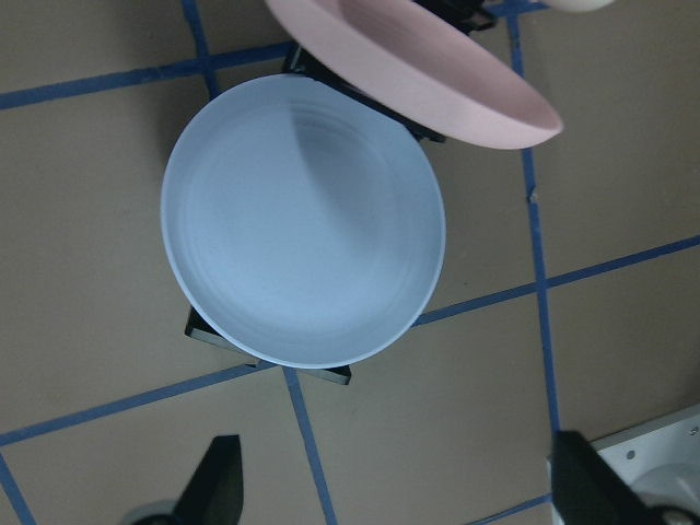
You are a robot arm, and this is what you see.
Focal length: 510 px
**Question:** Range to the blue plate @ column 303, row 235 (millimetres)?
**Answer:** about 378 mm

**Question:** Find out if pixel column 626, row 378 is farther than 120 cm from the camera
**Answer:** no

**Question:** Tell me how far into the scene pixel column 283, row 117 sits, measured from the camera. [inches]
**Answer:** about 14.1 in

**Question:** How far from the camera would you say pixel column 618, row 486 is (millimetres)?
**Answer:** about 115 mm

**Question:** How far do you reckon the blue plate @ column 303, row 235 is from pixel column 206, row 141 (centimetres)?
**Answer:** about 9.6 cm

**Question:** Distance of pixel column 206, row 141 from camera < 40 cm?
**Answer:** yes

